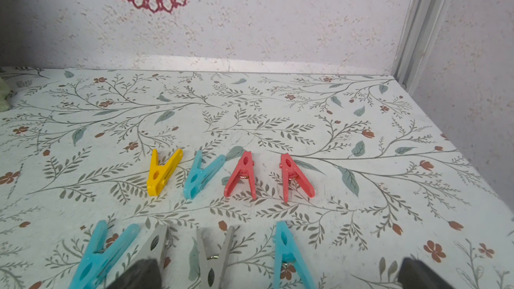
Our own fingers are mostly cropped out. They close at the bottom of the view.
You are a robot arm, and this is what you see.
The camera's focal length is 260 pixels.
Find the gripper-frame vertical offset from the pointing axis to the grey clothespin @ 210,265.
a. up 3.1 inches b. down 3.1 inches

b.

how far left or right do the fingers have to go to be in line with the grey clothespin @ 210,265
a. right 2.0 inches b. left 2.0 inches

b.

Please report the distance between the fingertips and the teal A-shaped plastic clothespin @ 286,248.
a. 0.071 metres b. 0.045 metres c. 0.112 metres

c.

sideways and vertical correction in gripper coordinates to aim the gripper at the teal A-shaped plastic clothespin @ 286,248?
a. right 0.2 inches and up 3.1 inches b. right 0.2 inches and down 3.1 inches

b.

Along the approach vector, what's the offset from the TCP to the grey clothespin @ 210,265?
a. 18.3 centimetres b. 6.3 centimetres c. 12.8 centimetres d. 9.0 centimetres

b.

